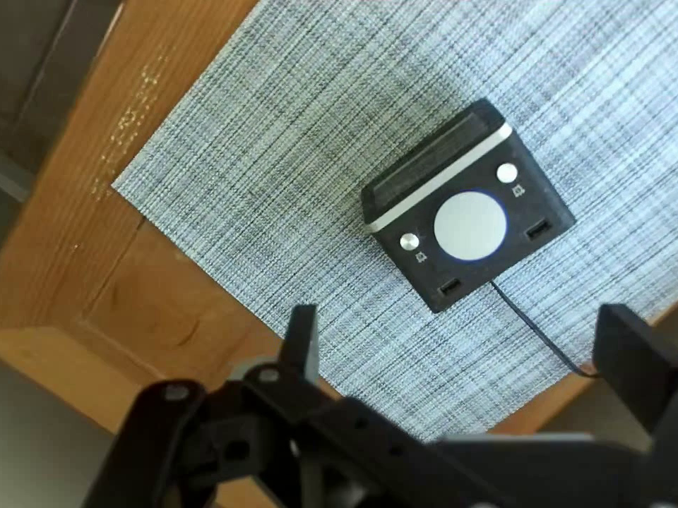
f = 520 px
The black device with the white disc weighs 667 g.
Tell me if the point at <96, 359> is farther away than the point at <198, 132>. Yep.
Estimate the camera's range to the point at <349, 319>. [cm] Number only. 39
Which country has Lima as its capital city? Lima is the capital city of Peru.
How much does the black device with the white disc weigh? 667 g
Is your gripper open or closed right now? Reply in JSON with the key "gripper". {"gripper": "open"}
If you stretched a string from the table at <167, 303> straight to the point at <198, 132>, how long would it be (cm)? Number only. 14
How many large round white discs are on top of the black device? There is one large round white disc on top of the device.
How much more remote from the camera is the table at <167, 303> than the point at <590, 270> (cm)? Number only. 7
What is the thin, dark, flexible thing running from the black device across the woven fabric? It is a cable.
